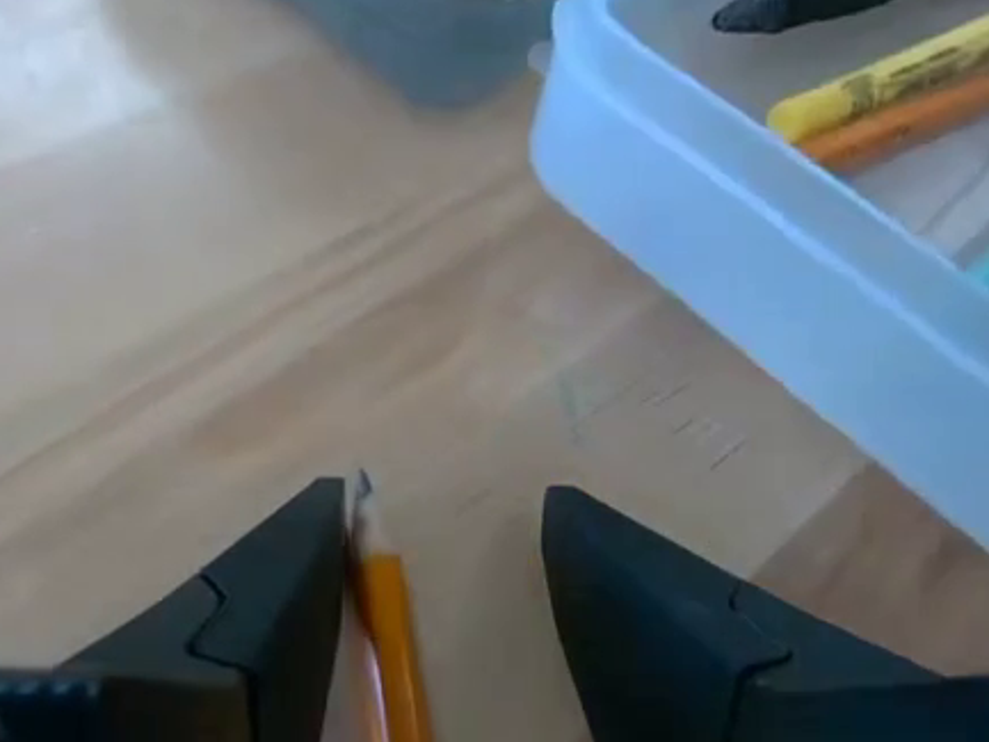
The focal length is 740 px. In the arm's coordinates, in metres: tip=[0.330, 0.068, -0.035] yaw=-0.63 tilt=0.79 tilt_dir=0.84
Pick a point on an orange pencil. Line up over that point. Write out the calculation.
Orange pencil: at (382, 642)
Going straight down, the gripper lands at: (443, 545)
Gap right in the image ~ -0.011 m
Gap up in the image ~ -0.015 m
Image right, in the arm's axes = (cos(yaw), sin(yaw)) = (cos(-0.63), sin(-0.63)) = (0.808, -0.589)
Image up, in the arm's axes = (-sin(yaw), cos(yaw)) = (0.589, 0.808)
Move = gap right * image right + gap up * image up = -0.011 * (0.808, -0.589) + (-0.015) * (0.589, 0.808) = (-0.018, -0.006) m
Goal = tip + move = (0.330, 0.068) + (-0.018, -0.006) = (0.312, 0.062) m
Length of the move = sqrt((-0.018)**2 + (-0.006)**2) = 0.019 m
Lined up to begin with (within 0.02 m)? 0.019 < 0.02, so yes
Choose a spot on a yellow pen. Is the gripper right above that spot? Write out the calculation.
Yellow pen: at (930, 65)
Going straight down, the gripper lands at: (443, 545)
Gap right in the image ~ 0.105 m
Gap up in the image ~ 0.100 m
Image right, in the arm's axes = (cos(yaw), sin(yaw)) = (cos(-0.63), sin(-0.63)) = (0.808, -0.589)
Image up, in the arm's axes = (-sin(yaw), cos(yaw)) = (0.589, 0.808)
Move = gap right * image right + gap up * image up = 0.105 * (0.808, -0.589) + 0.100 * (0.589, 0.808) = (0.144, 0.019) m
Goal = tip + move = (0.330, 0.068) + (0.144, 0.019) = (0.474, 0.087) m
Length of the move = sqrt(0.144**2 + 0.019**2) = 0.145 m
Lined up (within 0.02 m)? 0.145 >= 0.02, so no
